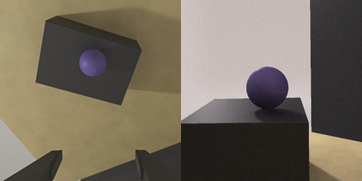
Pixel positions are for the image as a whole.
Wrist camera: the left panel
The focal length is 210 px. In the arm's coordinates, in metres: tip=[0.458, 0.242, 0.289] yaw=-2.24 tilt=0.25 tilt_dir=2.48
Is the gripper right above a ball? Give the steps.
Ball: at (92, 62)
Where the gripper would land: (106, 50)
Offset right in the image ≈ -0.024 m
Offset up in the image ≈ -0.010 m
Image right, in the arm's axes = (cos(yaw), sin(yaw)) = (cos(-2.24), sin(-2.24)) = (-0.620, -0.784)
Image up, in the arm's axes = (-sin(yaw), cos(yaw)) = (0.784, -0.620)
Move = offset right × image right + offset up × image up = -0.024 × (-0.620, -0.784) + (-0.010) × (0.784, -0.620) = (0.007, 0.025) m
Goal = tip + move = (0.458, 0.242) + (0.007, 0.025) = (0.465, 0.267) m
Length of the move = √(0.007² + 0.025²) = 0.026 m
Lined up (within 0.02 m)? 0.026 ≥ 0.02, so no
